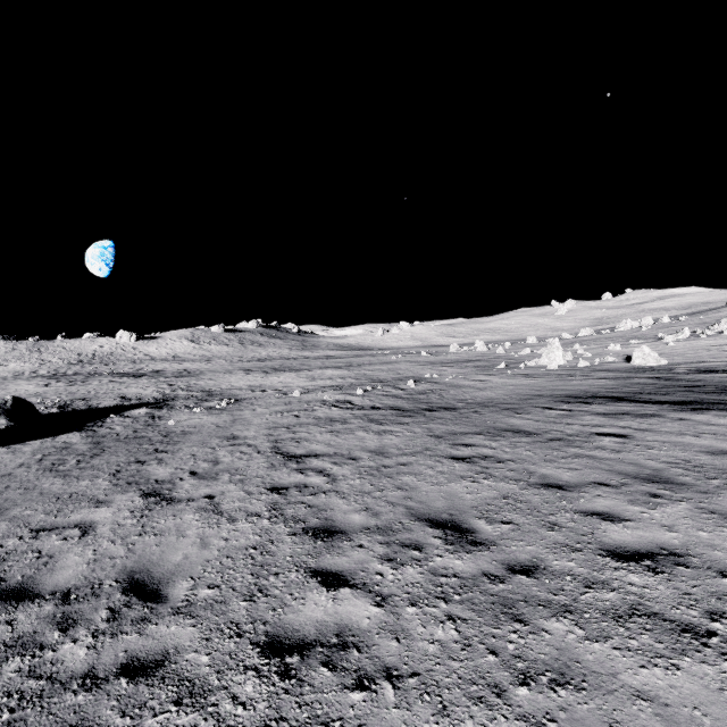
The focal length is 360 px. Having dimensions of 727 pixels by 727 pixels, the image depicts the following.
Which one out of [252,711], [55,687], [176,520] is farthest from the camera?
[176,520]

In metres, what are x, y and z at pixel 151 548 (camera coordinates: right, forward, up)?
(-3.22, 5.52, -2.80)

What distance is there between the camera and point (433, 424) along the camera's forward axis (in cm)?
1195

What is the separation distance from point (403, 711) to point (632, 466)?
6729mm

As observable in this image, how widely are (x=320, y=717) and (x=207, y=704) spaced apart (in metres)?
0.96

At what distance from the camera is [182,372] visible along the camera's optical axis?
42656 millimetres

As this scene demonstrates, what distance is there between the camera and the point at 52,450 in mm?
13109

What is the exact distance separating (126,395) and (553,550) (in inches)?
1134

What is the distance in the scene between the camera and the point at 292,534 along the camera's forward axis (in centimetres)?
558

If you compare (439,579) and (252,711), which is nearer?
(252,711)

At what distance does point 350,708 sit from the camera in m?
2.85

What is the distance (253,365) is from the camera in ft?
154

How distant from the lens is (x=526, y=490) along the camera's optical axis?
21.3 ft

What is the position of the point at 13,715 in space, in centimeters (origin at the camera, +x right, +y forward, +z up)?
(-291, 302, -292)

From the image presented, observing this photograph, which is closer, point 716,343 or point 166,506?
point 166,506

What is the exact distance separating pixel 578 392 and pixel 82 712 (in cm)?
1720

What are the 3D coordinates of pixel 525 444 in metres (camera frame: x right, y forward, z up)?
(4.05, 9.09, -2.03)

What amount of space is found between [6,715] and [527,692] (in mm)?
4281

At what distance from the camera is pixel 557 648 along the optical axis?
10.6 feet

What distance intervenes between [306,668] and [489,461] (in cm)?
588

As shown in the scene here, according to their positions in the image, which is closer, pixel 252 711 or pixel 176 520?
pixel 252 711

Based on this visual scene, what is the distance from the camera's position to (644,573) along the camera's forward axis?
4.12 metres

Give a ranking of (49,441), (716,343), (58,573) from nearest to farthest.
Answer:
(58,573) → (49,441) → (716,343)
